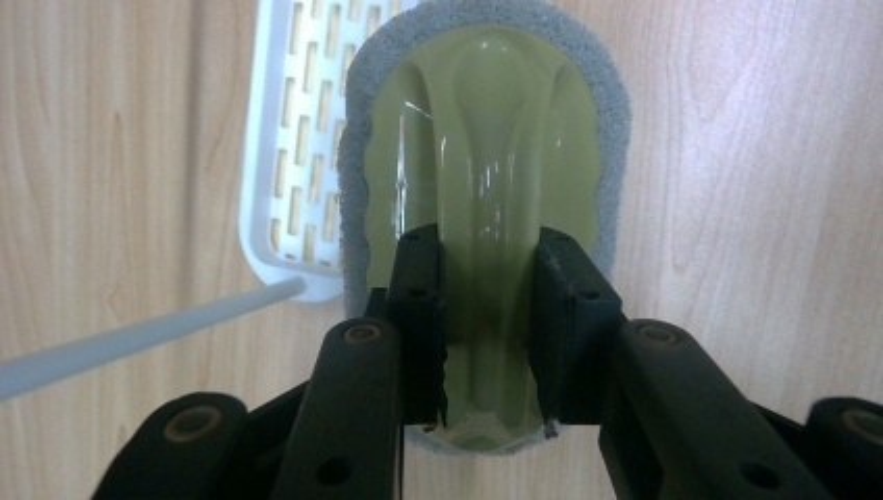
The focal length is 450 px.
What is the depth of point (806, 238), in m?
0.173
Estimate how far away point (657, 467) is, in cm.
6.0
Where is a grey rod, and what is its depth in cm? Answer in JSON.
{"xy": [32, 376], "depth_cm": 10.3}
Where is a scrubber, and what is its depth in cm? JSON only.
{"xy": [486, 138], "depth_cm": 9.2}
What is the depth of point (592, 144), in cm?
11.1
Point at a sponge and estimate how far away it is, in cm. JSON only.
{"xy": [552, 30], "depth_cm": 11.0}
